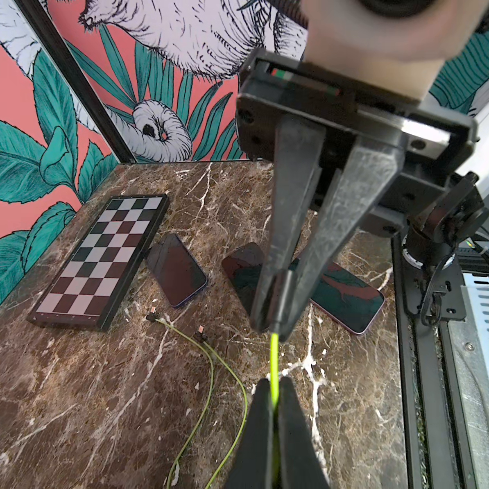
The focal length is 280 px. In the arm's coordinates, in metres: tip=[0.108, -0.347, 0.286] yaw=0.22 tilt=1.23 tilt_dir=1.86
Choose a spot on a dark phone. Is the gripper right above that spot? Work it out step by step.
Dark phone: pixel (182, 279)
Where the gripper would land: (324, 472)
Offset right in the picture ≈ -0.214 m
Offset up in the picture ≈ 0.246 m
Picture right, in the arm's axes = (cos(yaw), sin(yaw)) = (cos(0.22), sin(0.22)) = (0.976, 0.218)
Picture up, in the arm's axes = (-sin(yaw), cos(yaw)) = (-0.218, 0.976)
Move = offset right * picture right + offset up * picture up = -0.214 * (0.976, 0.218) + 0.246 * (-0.218, 0.976) = (-0.262, 0.193) m
Goal = tip + move = (0.108, -0.347) + (-0.262, 0.193) = (-0.154, -0.154) m
Distance to move = sqrt((-0.262)^2 + 0.193^2) = 0.325 m
Lined up (within 0.02 m)? 0.325 >= 0.02, so no
